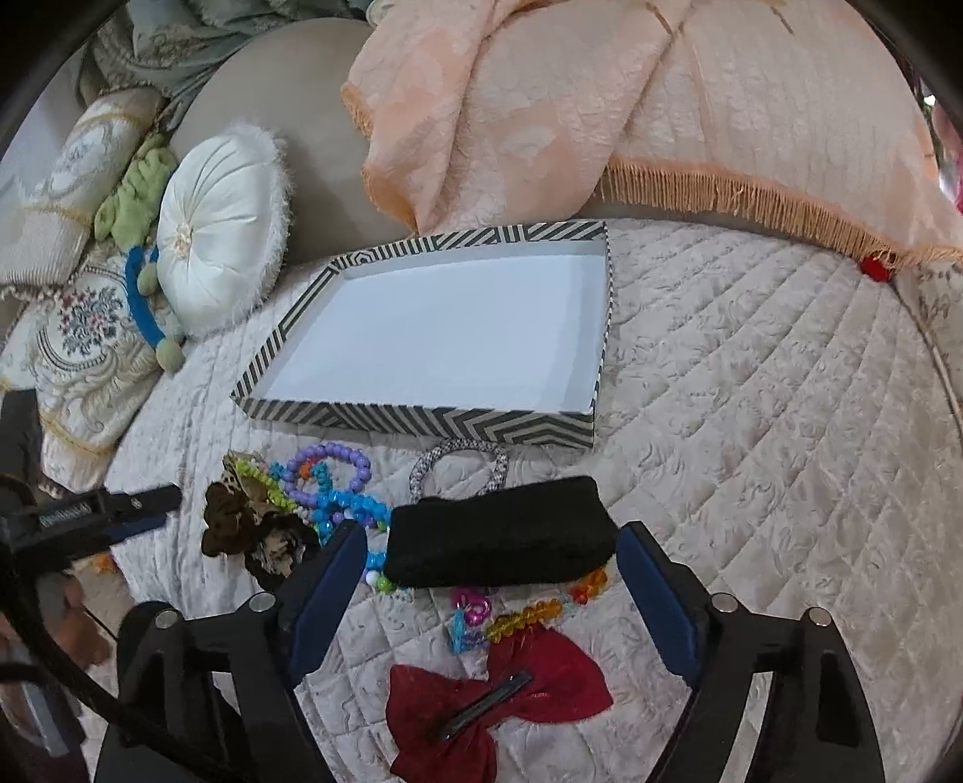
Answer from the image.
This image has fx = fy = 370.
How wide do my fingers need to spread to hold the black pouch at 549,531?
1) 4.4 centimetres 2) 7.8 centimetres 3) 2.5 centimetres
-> 1)
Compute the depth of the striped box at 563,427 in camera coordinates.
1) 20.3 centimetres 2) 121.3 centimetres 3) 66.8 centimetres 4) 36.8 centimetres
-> 1)
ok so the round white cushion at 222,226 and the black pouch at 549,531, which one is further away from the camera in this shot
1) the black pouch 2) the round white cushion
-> 2)
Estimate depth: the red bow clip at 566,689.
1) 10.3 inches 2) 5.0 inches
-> 2)
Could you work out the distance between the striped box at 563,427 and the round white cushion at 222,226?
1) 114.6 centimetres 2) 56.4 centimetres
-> 2)
